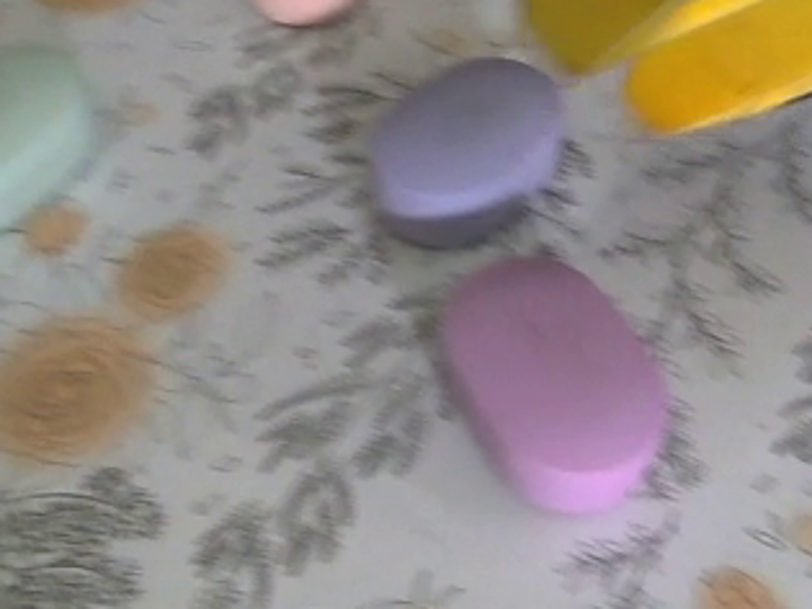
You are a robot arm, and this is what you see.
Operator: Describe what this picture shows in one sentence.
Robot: Several smooth, rounded pastel objects, including a pink-purple one and a bluish-purple one, sit on a pale surface with a grey leafy pattern and tan round spots, with yellow parts at the top right.
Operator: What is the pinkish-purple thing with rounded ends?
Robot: A smooth oval case or block
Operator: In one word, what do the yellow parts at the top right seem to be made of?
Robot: Plastic
Operator: What's the camera's distance to the lilac case at (470,143)? Use m. Answer in JSON.
Robot: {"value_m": 0.257}
